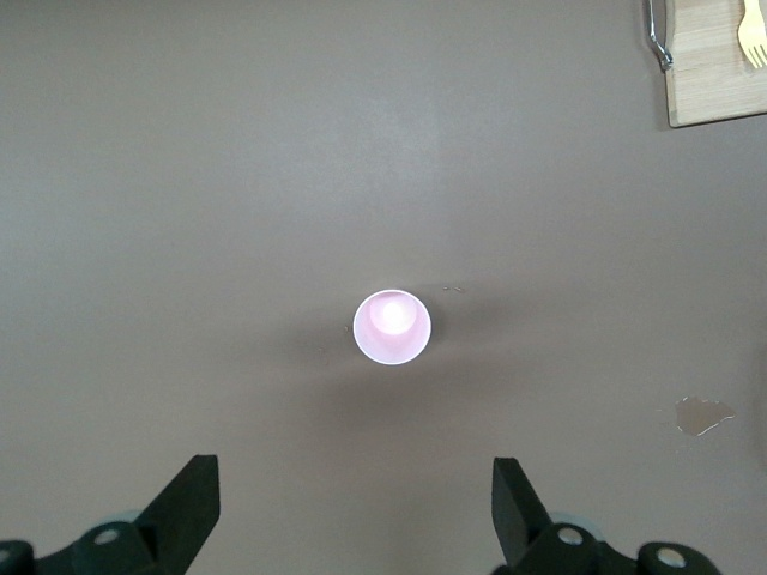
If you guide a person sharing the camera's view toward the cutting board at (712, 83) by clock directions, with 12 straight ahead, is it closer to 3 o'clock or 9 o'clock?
3 o'clock

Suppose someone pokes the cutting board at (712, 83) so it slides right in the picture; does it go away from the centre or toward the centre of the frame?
away from the centre

